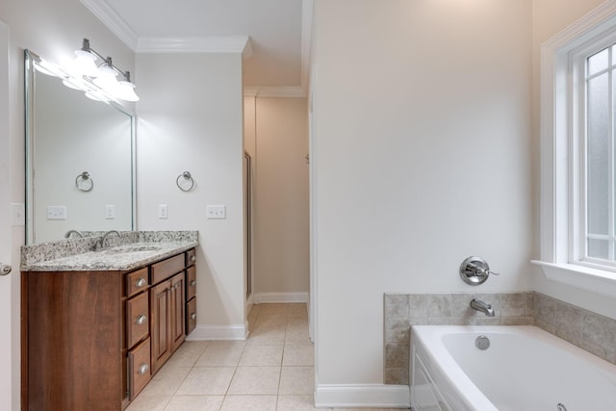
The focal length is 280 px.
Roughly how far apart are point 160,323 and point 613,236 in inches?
101

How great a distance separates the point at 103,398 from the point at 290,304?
2023 millimetres

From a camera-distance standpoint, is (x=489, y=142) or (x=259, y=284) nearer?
(x=489, y=142)

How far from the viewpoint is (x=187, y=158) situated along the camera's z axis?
2.45m

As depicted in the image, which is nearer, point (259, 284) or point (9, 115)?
point (9, 115)

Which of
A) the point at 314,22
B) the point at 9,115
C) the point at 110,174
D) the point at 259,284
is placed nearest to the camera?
the point at 9,115

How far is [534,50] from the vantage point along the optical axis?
1.56m

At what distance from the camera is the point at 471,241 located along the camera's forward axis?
1.59 meters

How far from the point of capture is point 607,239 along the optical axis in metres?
1.31

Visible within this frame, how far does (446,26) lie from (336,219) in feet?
4.20

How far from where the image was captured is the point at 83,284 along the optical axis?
147 centimetres

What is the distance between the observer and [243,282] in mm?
2482

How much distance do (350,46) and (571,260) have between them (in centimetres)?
165

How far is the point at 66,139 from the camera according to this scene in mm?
1790

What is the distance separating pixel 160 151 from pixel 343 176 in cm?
175

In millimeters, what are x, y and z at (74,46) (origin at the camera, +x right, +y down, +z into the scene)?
(-1558, -1060, 1841)

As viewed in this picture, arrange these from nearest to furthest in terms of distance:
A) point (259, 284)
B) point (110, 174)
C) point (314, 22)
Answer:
point (314, 22) < point (110, 174) < point (259, 284)

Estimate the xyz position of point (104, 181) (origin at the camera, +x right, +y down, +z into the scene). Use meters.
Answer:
(-1.56, -0.18, 2.11)

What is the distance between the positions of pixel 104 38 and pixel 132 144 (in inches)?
31.4

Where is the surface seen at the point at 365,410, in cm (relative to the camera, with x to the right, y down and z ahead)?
(33, 116, 157)

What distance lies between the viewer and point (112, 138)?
7.19ft

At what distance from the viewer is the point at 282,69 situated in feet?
9.64

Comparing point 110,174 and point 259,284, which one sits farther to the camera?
point 259,284
